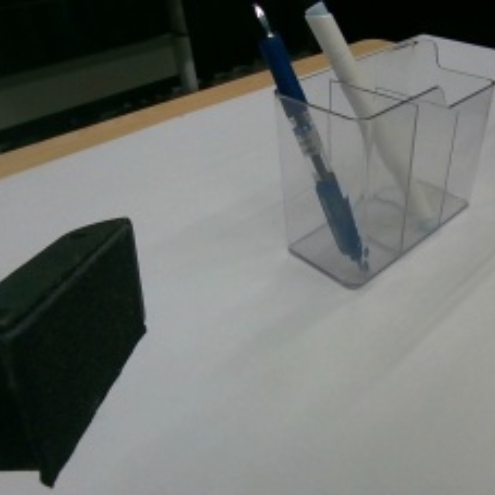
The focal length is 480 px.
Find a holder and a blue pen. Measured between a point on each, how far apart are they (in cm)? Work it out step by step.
Holder: at (400, 151), depth ≈ 23.7 cm
Blue pen: at (336, 203), depth ≈ 24.6 cm
Difference across the image ≈ 4.0 cm
Depth difference = 24.6 − 23.7 = 0.9 cm
Straight-line distance = √(difference across the image² + depth difference²) = √(4.0² + 0.9²) = 4.1 cm
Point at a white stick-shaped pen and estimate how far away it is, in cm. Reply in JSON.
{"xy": [339, 62], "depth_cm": 25.5}
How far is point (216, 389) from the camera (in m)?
0.225
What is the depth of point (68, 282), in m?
0.072
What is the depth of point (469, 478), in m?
0.187
